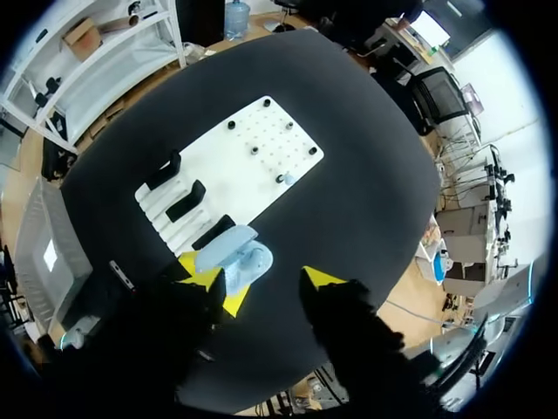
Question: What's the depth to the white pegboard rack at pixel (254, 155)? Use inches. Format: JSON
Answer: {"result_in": 11.3}

